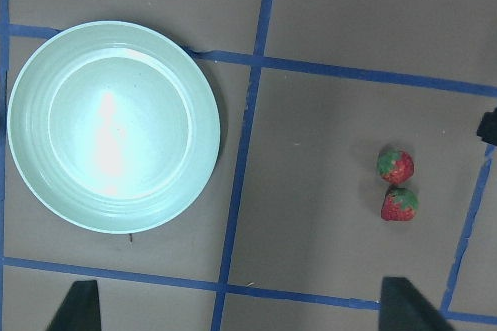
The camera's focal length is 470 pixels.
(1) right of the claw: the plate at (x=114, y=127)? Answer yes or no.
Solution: no
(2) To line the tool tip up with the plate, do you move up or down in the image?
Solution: up
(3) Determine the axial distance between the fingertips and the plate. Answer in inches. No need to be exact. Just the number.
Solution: 12
